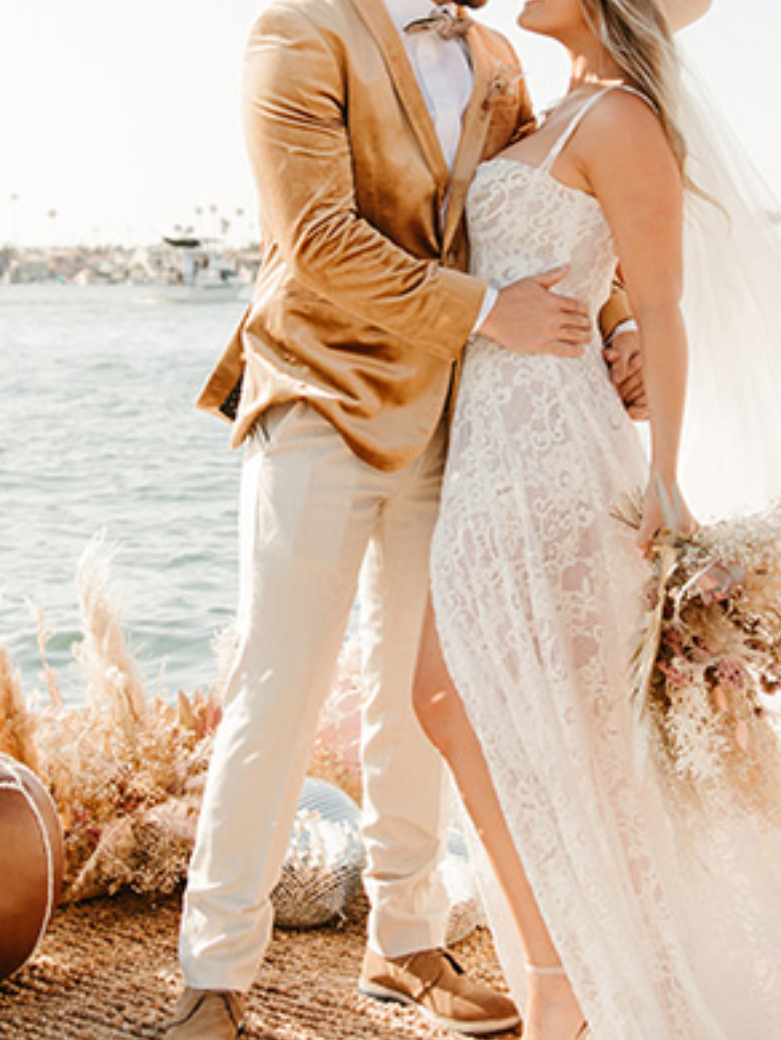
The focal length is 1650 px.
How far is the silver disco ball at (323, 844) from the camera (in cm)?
362.7
